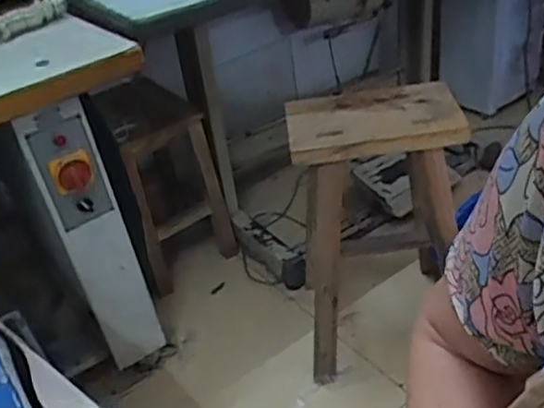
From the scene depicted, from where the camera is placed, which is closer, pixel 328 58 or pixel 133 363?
pixel 133 363

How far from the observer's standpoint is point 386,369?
1.305m

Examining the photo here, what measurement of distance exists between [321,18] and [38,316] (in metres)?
1.073

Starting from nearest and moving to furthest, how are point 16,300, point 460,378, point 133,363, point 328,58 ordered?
point 460,378 → point 133,363 → point 16,300 → point 328,58

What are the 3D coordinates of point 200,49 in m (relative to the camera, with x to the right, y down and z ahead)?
(-0.178, -0.388, 1.547)

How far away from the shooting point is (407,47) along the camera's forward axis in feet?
6.202

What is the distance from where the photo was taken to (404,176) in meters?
1.759

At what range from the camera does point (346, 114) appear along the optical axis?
113.4cm

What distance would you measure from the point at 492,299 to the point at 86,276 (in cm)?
102.0

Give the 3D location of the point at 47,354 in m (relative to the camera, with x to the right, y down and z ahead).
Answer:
(-0.489, 0.328, 1.358)

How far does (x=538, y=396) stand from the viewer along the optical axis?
26.1 centimetres

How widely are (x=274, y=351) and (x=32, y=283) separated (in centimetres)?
59.8

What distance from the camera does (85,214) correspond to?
1127mm

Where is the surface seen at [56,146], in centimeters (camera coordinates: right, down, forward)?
(-35.9, -9.6, 103.8)

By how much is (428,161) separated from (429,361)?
0.757 meters

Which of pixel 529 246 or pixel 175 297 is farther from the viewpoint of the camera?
pixel 175 297

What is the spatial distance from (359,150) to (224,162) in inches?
27.14

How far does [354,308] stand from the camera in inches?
58.25

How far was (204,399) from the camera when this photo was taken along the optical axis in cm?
132.1

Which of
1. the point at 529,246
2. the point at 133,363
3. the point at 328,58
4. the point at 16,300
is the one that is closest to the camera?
the point at 529,246

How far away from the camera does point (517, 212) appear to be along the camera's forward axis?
0.949 ft

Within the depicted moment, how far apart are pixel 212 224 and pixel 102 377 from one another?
50.5 cm

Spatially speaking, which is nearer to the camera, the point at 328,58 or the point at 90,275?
the point at 90,275
